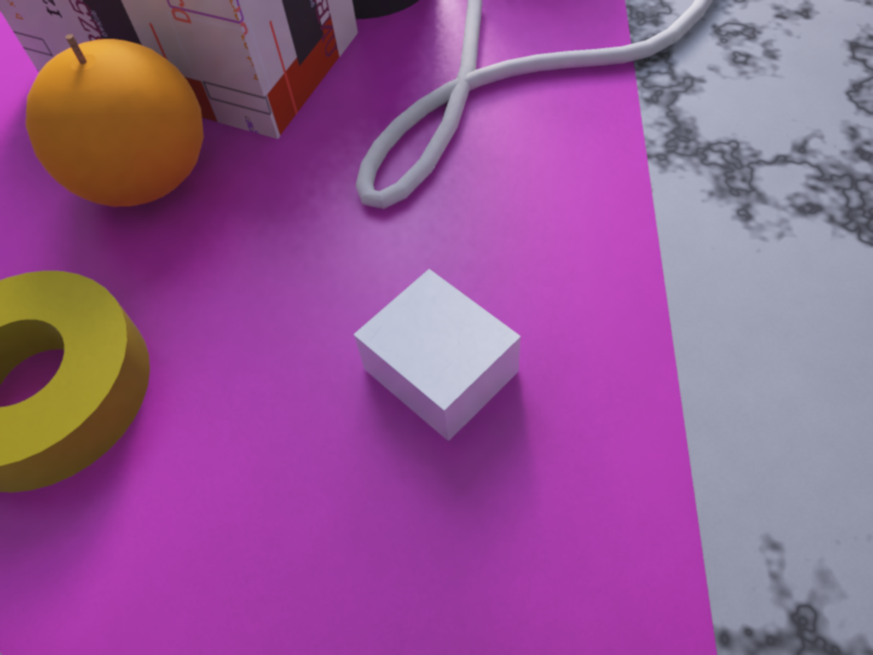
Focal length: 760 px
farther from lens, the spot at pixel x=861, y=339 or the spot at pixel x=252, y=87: The spot at pixel x=252, y=87
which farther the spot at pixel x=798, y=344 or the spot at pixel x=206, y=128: The spot at pixel x=206, y=128
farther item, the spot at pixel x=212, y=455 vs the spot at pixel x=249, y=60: The spot at pixel x=249, y=60
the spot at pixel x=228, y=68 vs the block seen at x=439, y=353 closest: The block seen at x=439, y=353
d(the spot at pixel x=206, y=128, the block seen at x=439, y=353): 162 mm
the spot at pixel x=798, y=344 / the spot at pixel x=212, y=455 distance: 189 mm
